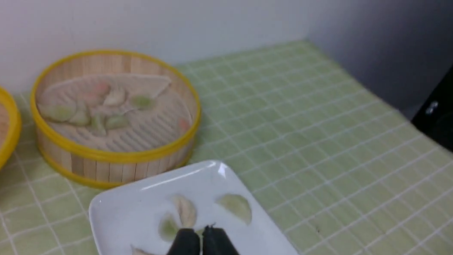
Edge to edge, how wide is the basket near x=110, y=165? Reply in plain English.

To fit around the basket near x=110, y=165, the fingers should spread 25.2 cm.

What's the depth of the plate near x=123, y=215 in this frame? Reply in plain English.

The z-distance from the camera to the plate near x=123, y=215 is 52.8 cm.

